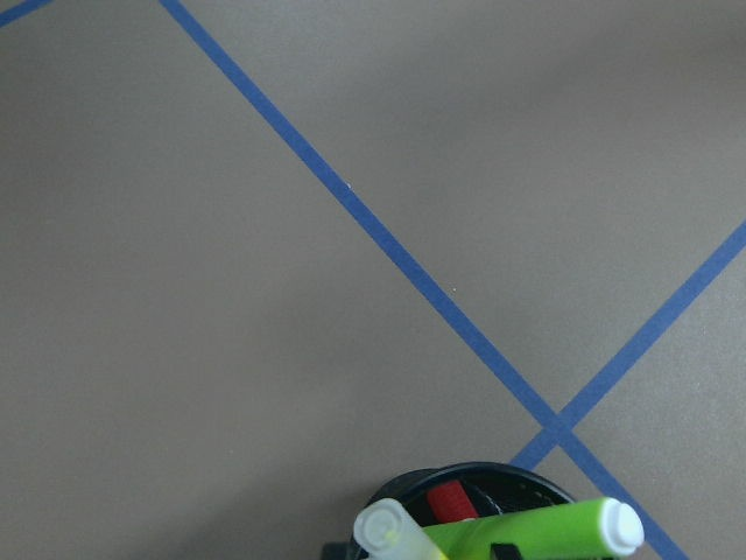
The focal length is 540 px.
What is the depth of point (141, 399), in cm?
26.7
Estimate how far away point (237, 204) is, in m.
0.303
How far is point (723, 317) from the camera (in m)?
0.297
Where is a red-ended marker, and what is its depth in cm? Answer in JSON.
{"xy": [449, 502], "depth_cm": 23.9}
